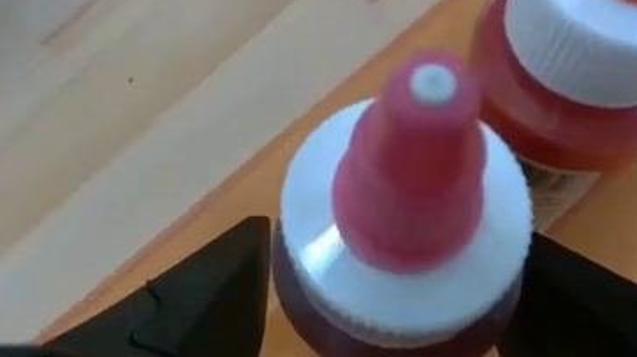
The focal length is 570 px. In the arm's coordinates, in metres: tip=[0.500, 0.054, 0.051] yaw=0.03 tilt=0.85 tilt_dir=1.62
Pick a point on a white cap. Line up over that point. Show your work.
White cap: pixel (331, 271)
Spot straight below the gripper: (379, 244)
Offset right in the image ≈ -0.008 m
Offset up in the image ≈ -0.016 m
Image right, in the arm's axes = (cos(yaw), sin(yaw)) = (cos(0.03), sin(0.03)) = (1.000, 0.030)
Image up, in the arm's axes = (-sin(yaw), cos(yaw)) = (-0.030, 1.000)
Move = offset right * image right + offset up * image up = -0.008 * (1.000, 0.030) + (-0.016) * (-0.030, 1.000) = (-0.008, -0.016) m
Goal = tip + move = (0.500, 0.054) + (-0.008, -0.016) = (0.492, 0.038) m
Distance to move = sqrt((-0.008)^2 + (-0.016)^2) = 0.018 m
Already lined up (within 0.02 m)? 0.018 < 0.02, so yes
